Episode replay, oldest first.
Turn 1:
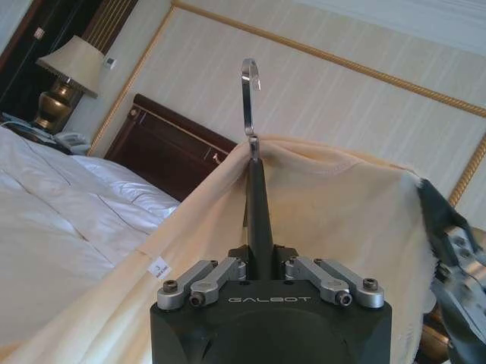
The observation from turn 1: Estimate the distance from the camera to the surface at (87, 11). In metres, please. 3.16
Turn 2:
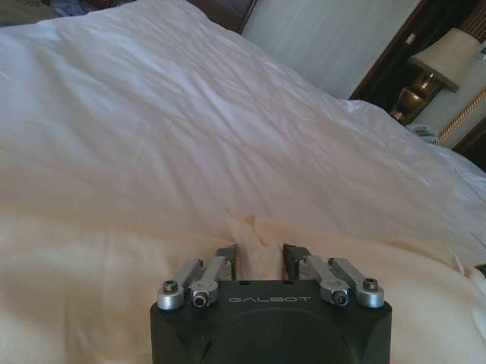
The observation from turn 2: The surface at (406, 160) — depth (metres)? 1.06
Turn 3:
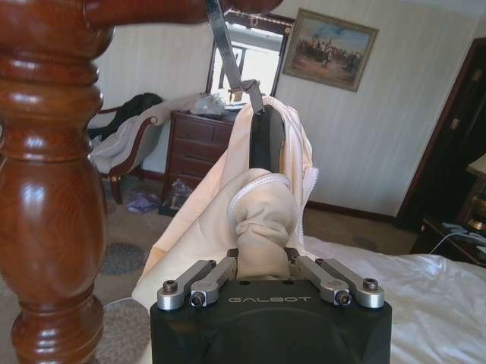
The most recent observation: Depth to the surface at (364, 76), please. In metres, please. 3.10
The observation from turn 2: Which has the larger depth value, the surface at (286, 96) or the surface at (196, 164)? surface at (286, 96)
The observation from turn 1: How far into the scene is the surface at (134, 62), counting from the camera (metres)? 2.38
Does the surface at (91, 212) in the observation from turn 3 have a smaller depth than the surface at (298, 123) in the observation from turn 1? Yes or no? yes
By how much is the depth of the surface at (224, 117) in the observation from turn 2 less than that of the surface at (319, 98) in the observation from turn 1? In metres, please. 1.39
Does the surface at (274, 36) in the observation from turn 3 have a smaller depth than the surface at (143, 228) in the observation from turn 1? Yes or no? no
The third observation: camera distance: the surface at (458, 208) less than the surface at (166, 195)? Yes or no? no
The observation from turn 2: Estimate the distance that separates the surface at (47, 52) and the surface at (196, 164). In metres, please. 0.23
